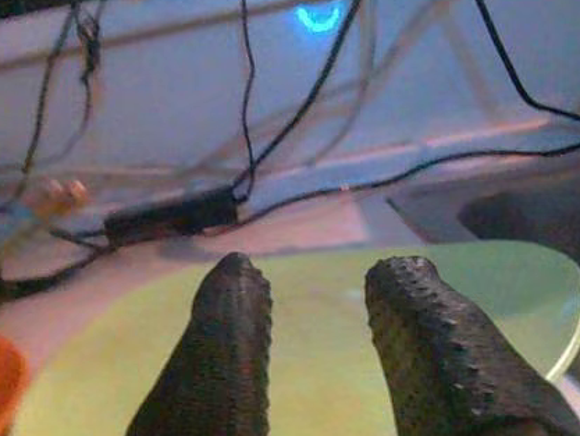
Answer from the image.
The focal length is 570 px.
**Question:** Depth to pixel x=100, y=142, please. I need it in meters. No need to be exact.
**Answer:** Estimated at 0.58m.

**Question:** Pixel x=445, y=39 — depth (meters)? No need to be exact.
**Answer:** Looks like 0.56m.

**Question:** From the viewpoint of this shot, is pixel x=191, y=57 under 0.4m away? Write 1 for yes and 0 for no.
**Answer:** 0

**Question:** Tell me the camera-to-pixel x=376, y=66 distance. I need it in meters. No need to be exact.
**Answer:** Roughly 0.57m from the viewpoint.

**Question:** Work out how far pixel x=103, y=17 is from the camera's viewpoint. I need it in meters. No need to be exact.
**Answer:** Roughly 0.54m from the viewpoint.

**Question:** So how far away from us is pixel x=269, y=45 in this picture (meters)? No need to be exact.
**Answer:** Depth: 0.55m.

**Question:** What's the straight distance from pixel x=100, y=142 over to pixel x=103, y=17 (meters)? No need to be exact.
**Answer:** About 0.12m, straight-line.

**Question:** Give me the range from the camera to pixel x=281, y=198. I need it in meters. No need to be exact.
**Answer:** About 0.59m.

